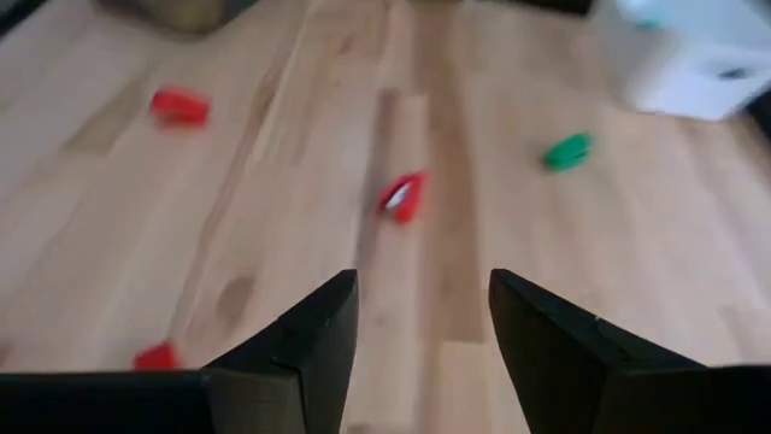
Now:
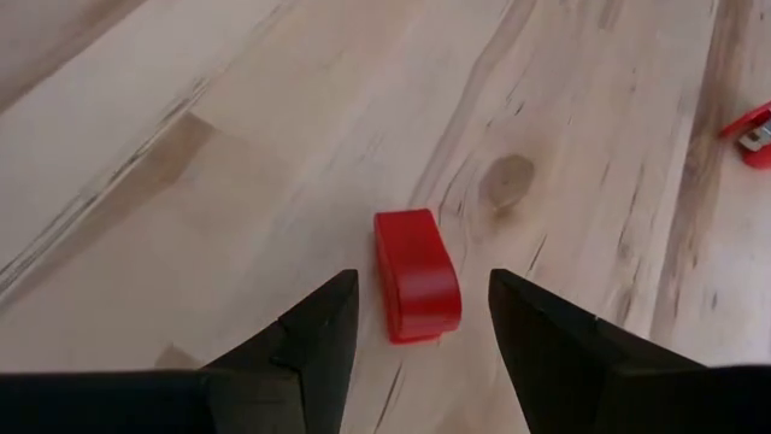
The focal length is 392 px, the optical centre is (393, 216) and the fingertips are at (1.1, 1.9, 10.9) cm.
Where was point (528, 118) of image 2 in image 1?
[245, 249]
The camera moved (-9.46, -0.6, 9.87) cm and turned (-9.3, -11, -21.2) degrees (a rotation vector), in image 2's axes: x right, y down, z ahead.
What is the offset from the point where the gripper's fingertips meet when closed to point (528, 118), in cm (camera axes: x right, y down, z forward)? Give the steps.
Same point in image 1: (245, 249)
Lens distortion: small
With the camera's turn undone = (245, 249) rotated by (9.3, 11, 21.2) degrees = (333, 146)
Disparity in x = 333 - 528 = -195 px
Pixels from centre = 333 - 393 = -60 px
Depth = (focal length * move right - pixels from centre * move ahead) / disparity = (392 * (-9.46) - (-60) * 9.87) / (-195) = (-3708.32 - (-592.2)) / (-195) = -3116.12 / (-195) = 16.0 cm
Right of the camera = (x - centre x) * depth / focal length = (528 - 393) * 16.0 / 392 = 5.5 cm
Down from the camera = (y - centre y) * depth / focal length = (118 - 216) * 16.0 / 392 = -4.0 cm
From the fingertips = (right, down, depth) - fingertips = (5.5, -4.0, 16.0) - (1.1, 1.9, 10.9) = (4.4, -5.9, 5.1) cm
Would closing now pinch that exact spot? no
